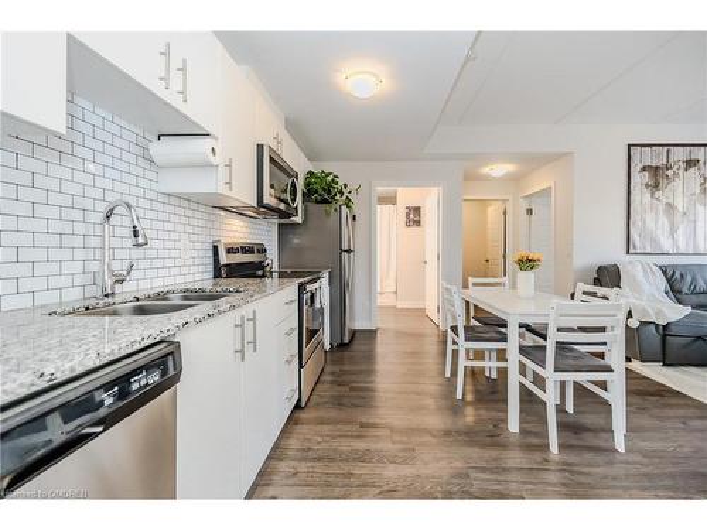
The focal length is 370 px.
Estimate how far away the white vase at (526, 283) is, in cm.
280.7
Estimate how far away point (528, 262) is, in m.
2.798
